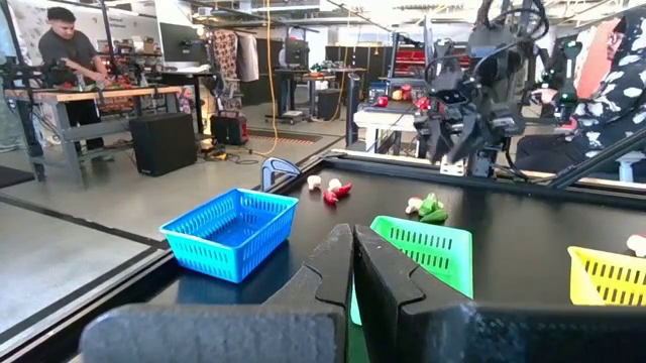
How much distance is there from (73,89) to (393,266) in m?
3.693

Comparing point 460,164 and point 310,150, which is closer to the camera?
point 460,164

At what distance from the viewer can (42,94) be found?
2.704 m

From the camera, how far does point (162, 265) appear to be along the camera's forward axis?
0.374 metres

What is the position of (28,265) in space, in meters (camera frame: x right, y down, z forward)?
(-1.661, 0.455, 1.811)

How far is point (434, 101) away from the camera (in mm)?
541

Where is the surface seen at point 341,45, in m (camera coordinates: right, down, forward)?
(0.217, -1.847, 4.339)

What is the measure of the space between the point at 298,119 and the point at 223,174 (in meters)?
1.876

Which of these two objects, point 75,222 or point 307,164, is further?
point 75,222

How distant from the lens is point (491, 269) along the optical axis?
40.5cm

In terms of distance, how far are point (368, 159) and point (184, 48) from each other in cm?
376.4

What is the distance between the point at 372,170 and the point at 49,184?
138.20 inches

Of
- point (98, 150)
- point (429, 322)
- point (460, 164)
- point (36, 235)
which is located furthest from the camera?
point (98, 150)

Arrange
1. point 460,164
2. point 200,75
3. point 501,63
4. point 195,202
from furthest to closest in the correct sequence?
point 200,75 → point 195,202 → point 460,164 → point 501,63

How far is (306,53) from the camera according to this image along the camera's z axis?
4.530 metres

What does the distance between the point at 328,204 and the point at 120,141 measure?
12.648ft

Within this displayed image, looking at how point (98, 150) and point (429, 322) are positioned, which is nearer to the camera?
point (429, 322)

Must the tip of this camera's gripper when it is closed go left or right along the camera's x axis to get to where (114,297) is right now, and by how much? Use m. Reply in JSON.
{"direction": "left", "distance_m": 0.222}

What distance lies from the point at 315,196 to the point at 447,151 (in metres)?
0.250

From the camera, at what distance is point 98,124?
3199 millimetres

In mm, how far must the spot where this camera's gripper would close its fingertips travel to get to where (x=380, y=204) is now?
496

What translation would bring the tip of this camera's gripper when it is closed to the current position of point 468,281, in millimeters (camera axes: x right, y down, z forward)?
(116, 67, 176)

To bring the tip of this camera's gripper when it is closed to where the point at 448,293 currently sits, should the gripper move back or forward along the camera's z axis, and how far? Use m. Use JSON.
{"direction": "back", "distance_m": 0.048}

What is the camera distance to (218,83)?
13.813 feet

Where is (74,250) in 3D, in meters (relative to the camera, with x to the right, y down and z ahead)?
(-1.536, 0.404, 1.977)

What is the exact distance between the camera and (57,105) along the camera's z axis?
2.840 m

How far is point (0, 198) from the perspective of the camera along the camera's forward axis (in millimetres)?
2694
